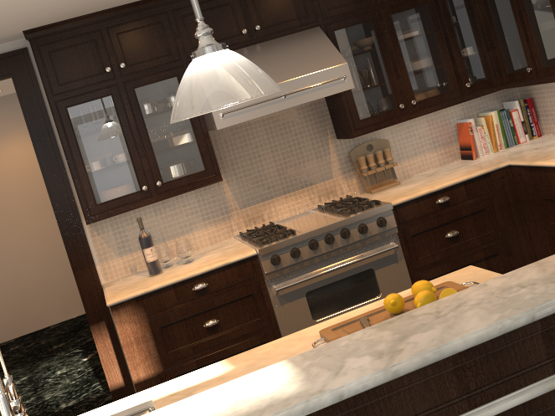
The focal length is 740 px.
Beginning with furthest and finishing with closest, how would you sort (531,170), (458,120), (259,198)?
(458,120) → (259,198) → (531,170)

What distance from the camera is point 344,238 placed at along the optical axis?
4638mm

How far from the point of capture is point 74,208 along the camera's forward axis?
4.82 m

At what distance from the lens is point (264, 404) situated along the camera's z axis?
1.85 metres

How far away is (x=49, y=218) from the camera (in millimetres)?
8177

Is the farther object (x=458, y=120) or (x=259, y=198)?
(x=458, y=120)

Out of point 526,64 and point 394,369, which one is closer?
point 394,369

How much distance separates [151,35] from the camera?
4.58m

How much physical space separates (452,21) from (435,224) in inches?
57.0

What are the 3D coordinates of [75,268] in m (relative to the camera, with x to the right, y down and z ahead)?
(-1.32, 0.39, 4.85)

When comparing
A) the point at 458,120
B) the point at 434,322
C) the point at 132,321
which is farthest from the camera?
the point at 458,120

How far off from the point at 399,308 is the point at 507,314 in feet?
2.35

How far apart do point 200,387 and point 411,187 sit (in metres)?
2.80

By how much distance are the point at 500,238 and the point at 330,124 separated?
4.50 ft

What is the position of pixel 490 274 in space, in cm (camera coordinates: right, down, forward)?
(80, 25, 288)

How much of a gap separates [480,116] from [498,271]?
1186 millimetres

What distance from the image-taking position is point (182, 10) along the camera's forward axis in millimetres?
4616

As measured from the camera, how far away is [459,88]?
5.19 m

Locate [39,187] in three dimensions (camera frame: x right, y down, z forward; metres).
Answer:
(-2.64, -0.23, 8.12)

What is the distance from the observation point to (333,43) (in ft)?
16.1

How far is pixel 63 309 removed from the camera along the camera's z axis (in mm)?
8300

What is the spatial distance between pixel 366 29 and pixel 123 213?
2.06 metres

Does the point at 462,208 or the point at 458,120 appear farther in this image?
the point at 458,120
